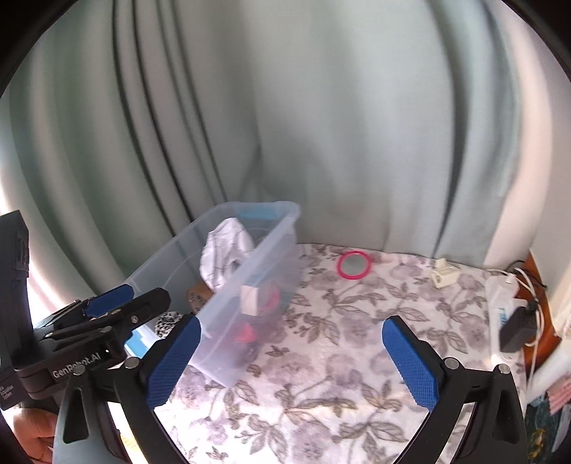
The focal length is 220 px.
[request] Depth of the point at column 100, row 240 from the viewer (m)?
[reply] It's about 0.264 metres away.
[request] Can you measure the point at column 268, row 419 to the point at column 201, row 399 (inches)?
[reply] Close to 4.4 inches.
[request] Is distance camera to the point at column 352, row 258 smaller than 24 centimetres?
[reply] no
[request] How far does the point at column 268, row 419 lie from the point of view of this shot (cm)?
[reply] It's roughly 22.7 centimetres from the lens.
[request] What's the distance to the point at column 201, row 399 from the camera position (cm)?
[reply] 26.0 centimetres.
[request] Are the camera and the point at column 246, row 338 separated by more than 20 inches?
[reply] no
